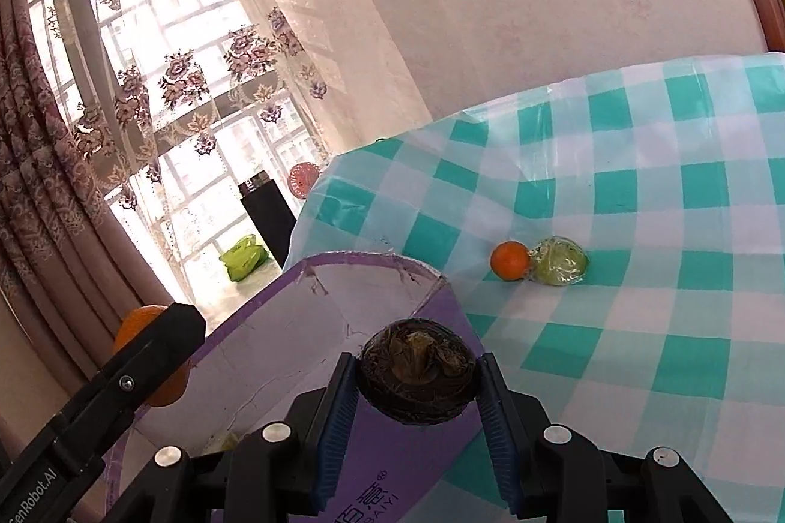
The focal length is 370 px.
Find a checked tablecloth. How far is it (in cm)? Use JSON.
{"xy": [714, 354], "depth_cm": 20.4}
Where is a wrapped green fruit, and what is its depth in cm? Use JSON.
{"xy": [560, 260], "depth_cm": 35.6}
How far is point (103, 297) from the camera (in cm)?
58.4
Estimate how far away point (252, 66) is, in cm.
95.0
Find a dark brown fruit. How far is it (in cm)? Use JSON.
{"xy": [419, 378], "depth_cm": 10.9}
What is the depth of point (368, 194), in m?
0.447
